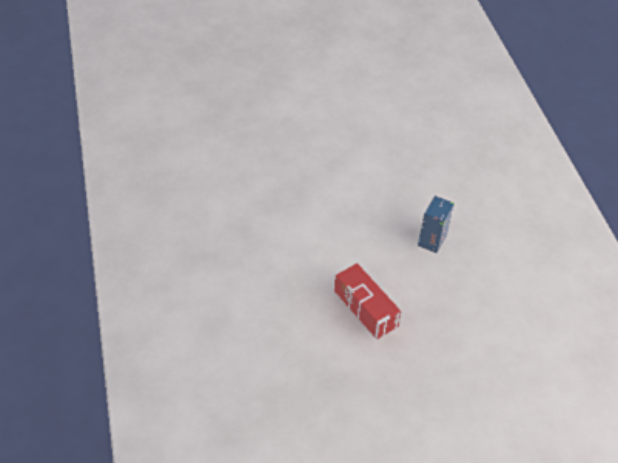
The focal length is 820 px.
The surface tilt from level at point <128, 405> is 0 deg.
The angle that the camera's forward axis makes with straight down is 40 deg.
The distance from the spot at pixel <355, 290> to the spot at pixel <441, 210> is 0.140 m.
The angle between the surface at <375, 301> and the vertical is 90 deg.
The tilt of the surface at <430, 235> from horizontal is 90 deg.
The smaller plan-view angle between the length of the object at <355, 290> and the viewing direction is 36 deg.
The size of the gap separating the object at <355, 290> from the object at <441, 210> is 0.090 m.
